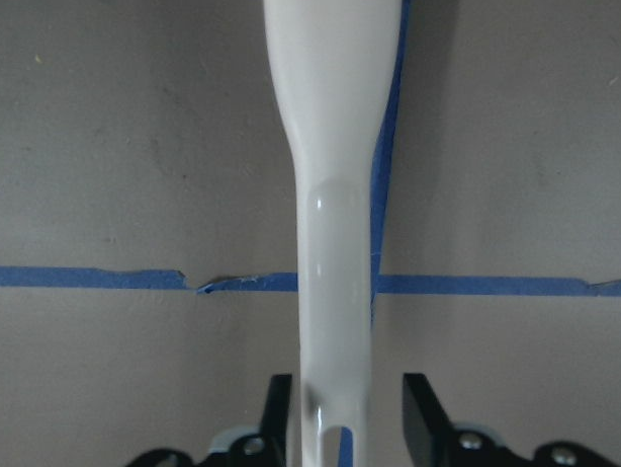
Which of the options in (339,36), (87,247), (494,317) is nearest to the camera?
(339,36)

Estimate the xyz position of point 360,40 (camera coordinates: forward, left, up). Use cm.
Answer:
(16.4, -1.8, 6.8)

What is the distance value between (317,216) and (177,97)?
77 mm

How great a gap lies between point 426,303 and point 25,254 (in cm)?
18.1

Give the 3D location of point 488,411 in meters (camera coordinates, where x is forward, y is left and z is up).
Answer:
(0.251, -0.095, -0.096)

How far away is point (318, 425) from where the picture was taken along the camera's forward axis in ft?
0.488

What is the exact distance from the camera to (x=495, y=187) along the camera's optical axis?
0.667 ft

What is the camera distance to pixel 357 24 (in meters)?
0.162

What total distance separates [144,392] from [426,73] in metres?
0.198

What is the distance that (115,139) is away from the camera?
0.614 ft

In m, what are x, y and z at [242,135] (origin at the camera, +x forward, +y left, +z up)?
(0.189, 0.027, 0.039)

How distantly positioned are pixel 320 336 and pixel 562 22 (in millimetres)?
151

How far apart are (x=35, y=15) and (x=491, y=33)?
0.554 ft

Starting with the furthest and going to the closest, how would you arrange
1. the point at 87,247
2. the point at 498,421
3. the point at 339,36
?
the point at 498,421 > the point at 87,247 > the point at 339,36

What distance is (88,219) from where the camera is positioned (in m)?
0.199

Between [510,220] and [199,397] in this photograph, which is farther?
[199,397]

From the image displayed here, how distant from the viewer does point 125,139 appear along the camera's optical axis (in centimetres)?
18.7

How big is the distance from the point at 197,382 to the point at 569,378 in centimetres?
19.3

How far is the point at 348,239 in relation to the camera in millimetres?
160

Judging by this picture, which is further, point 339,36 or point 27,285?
point 27,285

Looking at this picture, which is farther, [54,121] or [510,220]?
[510,220]

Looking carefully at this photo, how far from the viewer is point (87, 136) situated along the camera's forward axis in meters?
0.186

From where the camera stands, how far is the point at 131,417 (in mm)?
240
